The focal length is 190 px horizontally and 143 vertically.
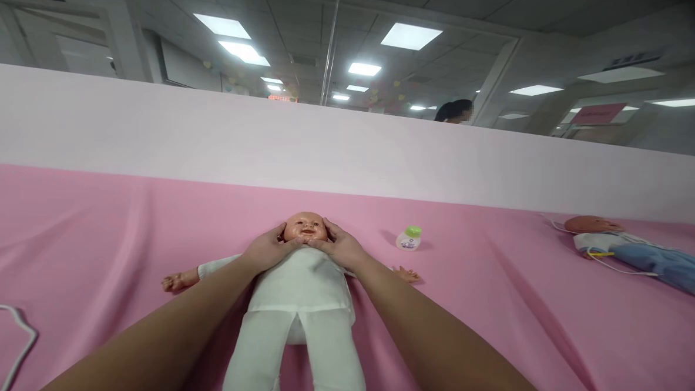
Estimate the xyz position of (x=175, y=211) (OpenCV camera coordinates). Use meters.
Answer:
(-0.554, 0.070, 0.544)

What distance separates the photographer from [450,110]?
5.384 ft

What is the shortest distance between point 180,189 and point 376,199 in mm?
837

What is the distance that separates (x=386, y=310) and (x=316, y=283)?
0.404ft

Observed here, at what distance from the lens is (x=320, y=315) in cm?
27.5

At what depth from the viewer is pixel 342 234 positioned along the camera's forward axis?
1.397 feet

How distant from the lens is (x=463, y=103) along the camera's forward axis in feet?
5.256

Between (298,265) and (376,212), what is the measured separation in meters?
0.436

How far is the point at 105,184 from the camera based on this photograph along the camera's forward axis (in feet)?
2.225

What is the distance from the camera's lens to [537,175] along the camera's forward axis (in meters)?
1.152

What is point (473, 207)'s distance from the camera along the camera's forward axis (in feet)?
3.364

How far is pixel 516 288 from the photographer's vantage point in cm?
50.3

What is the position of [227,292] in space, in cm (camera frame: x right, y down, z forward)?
(-18.2, 19.5, 27.3)

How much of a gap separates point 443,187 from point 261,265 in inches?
37.08

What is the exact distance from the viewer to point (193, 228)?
0.484 meters

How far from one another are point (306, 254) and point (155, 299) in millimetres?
267

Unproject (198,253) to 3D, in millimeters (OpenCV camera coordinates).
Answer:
(-348, 180, 406)

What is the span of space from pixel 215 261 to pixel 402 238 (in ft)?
1.510
